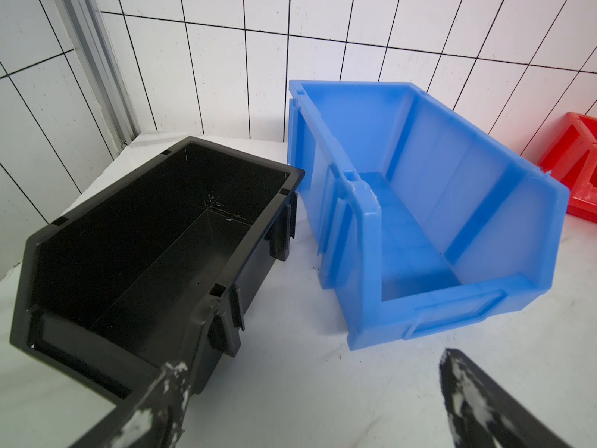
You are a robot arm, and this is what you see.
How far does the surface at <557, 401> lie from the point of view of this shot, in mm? 186 millimeters or so.
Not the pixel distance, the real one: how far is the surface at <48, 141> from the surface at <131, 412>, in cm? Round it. Around 40 centimeters.
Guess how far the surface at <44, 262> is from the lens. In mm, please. 147 millimeters from the camera.
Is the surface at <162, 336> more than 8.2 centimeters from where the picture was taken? yes
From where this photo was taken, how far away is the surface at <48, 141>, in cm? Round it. Estimated at 32 centimeters.
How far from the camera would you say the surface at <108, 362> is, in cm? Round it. Approximately 13 centimeters.
